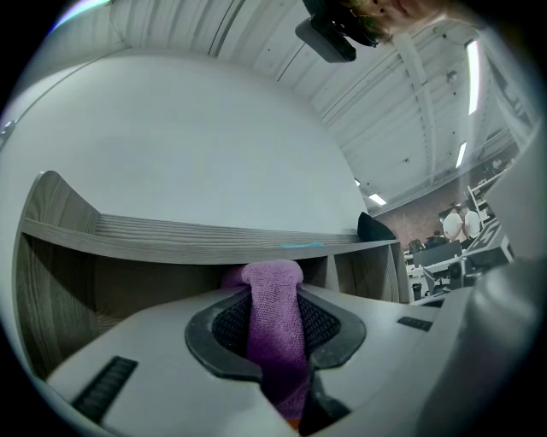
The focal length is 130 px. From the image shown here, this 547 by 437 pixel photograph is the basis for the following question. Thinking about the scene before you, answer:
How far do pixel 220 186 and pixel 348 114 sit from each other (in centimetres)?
187.5

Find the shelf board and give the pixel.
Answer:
(170,237)

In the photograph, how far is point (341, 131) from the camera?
146.1 centimetres

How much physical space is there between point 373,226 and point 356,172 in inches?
101.92

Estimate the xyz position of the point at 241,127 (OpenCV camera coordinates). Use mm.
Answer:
(-101, -289, 353)

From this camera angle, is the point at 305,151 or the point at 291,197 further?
the point at 305,151

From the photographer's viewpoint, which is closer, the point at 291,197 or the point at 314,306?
the point at 314,306

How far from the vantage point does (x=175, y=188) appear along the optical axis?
0.202 metres

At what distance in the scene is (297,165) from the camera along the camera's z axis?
42.7cm

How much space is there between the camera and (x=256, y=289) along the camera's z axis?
0.094 metres

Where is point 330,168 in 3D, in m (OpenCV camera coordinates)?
(0.276, -0.242, 0.572)

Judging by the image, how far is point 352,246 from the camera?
0.165 m

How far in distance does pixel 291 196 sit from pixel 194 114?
0.377 m

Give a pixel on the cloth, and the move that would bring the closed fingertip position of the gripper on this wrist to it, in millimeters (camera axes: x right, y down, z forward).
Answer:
[276,321], offset (-5, 30, -22)

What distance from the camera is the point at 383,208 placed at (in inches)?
157.23

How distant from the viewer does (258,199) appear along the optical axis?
11.37 inches

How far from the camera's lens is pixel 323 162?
1.827 feet

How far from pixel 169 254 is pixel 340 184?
66.0cm

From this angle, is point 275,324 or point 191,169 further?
point 191,169
